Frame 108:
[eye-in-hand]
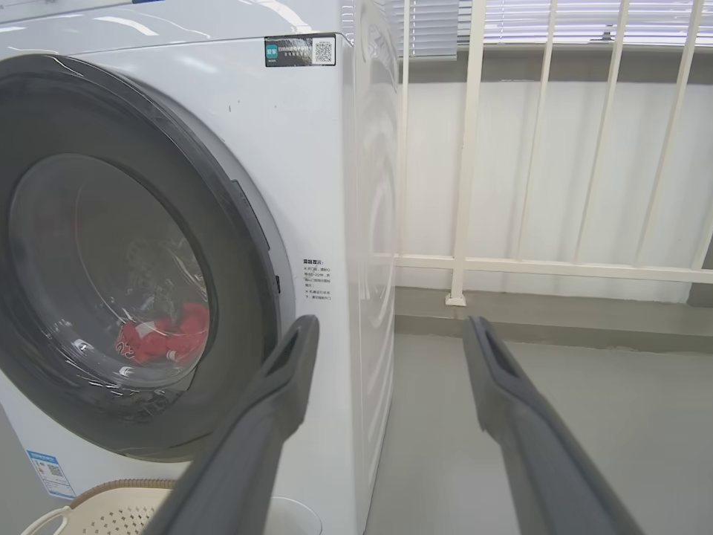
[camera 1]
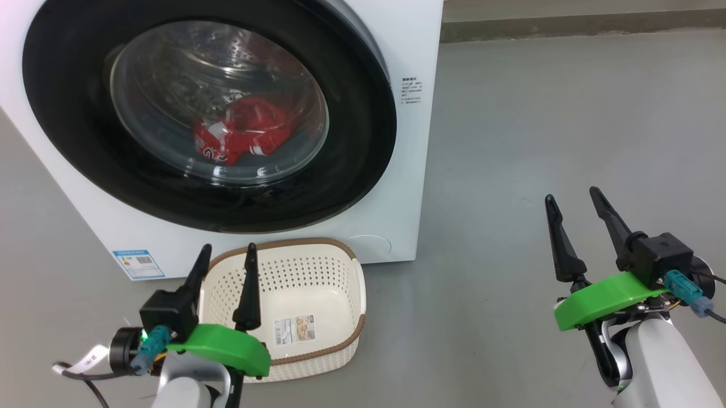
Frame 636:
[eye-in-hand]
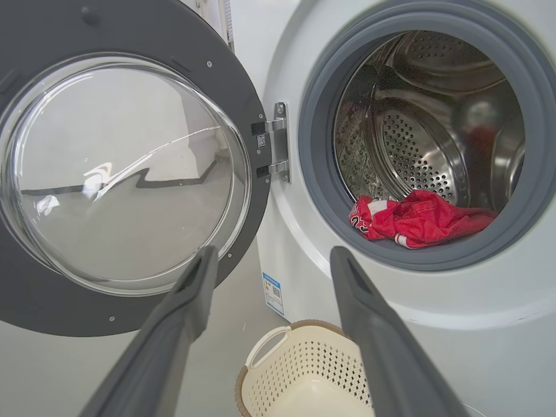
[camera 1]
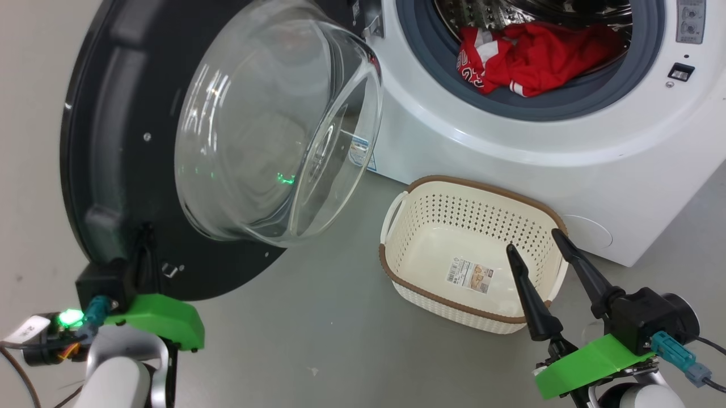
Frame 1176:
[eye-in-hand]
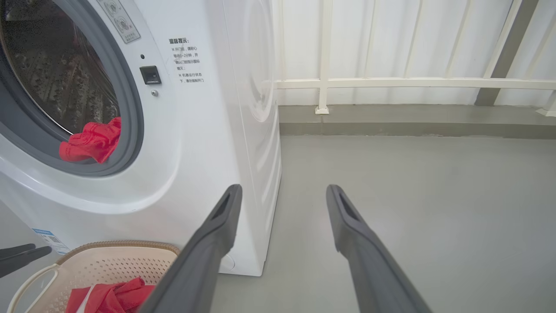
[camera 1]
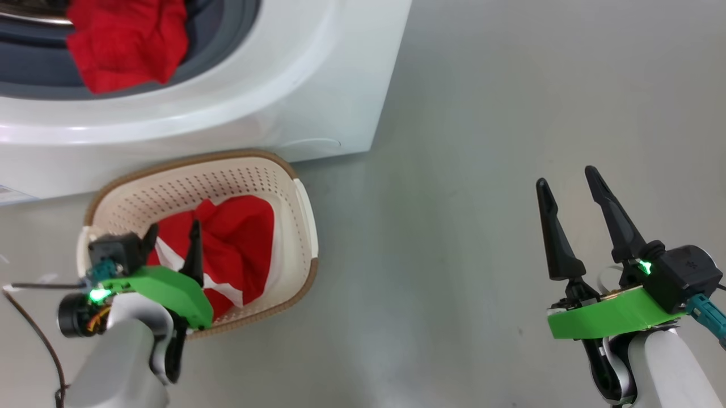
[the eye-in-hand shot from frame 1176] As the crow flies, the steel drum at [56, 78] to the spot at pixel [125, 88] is 0.46 metres.
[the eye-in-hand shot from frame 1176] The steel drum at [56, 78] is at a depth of 0.52 metres.
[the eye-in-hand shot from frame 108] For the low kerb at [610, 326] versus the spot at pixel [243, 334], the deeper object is the low kerb at [610, 326].
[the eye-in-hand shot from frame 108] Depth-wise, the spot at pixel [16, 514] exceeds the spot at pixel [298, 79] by 0.30 metres.
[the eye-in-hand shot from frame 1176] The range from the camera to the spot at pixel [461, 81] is 1.02 metres.
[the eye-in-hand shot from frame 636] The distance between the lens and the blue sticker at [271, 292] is 0.71 metres.
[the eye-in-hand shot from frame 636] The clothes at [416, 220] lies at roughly 0.44 metres from the camera.
